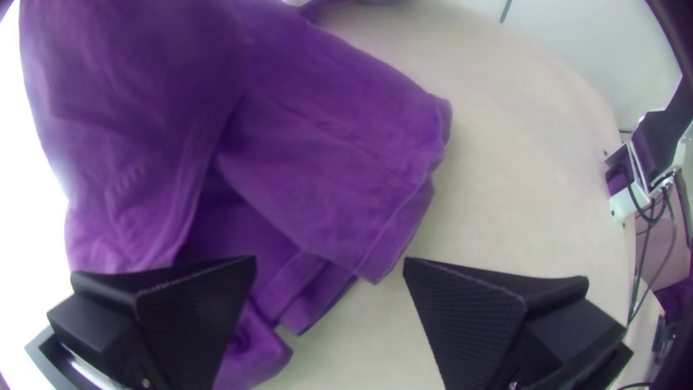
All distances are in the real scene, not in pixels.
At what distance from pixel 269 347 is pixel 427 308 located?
9.3 centimetres

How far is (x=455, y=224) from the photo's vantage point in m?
0.167

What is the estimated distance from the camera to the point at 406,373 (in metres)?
0.132

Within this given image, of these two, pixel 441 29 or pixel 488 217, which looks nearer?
pixel 488 217

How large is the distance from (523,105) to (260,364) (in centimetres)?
34.7

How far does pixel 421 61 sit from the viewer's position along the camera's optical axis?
0.761 feet

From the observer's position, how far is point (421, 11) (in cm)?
28.0

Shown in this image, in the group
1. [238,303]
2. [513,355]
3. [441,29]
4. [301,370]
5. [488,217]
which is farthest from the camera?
[441,29]

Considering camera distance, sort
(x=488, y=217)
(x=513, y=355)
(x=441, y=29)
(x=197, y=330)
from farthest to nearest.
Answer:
(x=441, y=29), (x=488, y=217), (x=197, y=330), (x=513, y=355)

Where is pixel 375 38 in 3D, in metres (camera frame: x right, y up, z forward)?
(0.055, 0.193, 0.250)

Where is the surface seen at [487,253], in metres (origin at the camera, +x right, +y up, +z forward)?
(0.119, -0.040, 0.156)

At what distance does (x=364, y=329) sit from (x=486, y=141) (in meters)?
0.189

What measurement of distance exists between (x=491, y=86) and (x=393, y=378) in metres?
0.298

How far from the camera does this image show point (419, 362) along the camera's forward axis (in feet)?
0.439

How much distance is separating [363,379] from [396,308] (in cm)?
5.5

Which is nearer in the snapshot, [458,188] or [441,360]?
[441,360]

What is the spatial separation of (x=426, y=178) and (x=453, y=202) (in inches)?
2.07

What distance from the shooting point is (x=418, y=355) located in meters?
0.136

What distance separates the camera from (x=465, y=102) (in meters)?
0.208

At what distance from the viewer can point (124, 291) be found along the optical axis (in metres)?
0.038

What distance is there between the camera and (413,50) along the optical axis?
23.9 cm

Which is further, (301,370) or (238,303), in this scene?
(301,370)

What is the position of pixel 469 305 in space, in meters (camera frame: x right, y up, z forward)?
(0.041, -0.031, 0.060)
